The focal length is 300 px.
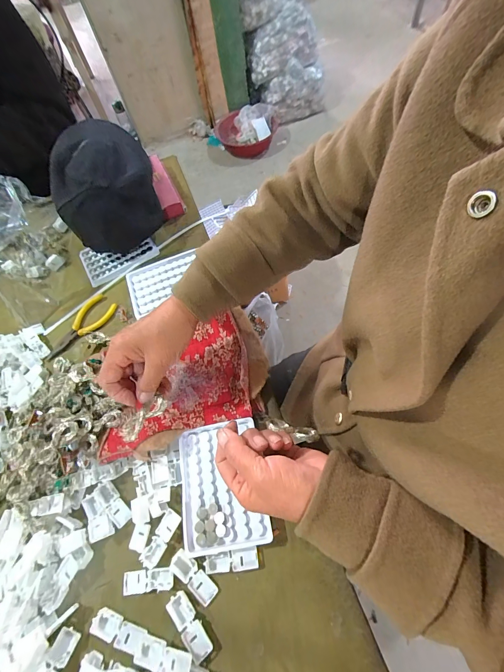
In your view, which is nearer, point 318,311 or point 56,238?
point 56,238

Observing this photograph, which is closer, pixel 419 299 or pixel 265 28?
pixel 419 299

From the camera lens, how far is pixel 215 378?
39.4 cm

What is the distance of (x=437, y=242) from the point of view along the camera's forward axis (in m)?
0.144

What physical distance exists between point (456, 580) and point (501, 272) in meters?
0.205

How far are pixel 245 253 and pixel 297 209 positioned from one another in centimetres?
7.5

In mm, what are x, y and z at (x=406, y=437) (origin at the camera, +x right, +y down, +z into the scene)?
(124, 82, 238)

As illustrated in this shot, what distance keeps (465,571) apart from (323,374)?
26.2 cm

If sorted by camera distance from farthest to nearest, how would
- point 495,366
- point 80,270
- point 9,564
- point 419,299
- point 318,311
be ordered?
point 318,311 → point 80,270 → point 9,564 → point 419,299 → point 495,366

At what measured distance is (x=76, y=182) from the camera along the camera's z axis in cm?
44.1

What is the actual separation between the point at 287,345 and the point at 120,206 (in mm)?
852

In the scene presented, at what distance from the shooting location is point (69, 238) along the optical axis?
56.2 cm

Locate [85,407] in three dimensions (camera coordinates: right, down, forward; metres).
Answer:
(-0.212, 0.091, 0.379)

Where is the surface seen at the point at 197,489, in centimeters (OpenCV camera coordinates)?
(-6.2, 17.5, 33.7)

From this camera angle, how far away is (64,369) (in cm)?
43.5

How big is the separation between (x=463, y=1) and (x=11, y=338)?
1.960ft

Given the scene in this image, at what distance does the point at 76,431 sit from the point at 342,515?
12.12 inches

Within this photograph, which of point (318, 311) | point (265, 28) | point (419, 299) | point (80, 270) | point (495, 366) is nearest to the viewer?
point (495, 366)

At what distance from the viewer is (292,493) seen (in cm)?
23.4

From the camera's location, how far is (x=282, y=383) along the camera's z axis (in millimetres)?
573

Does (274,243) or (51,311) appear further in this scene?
(51,311)

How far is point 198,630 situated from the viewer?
11.34 inches

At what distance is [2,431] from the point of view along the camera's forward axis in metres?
0.392
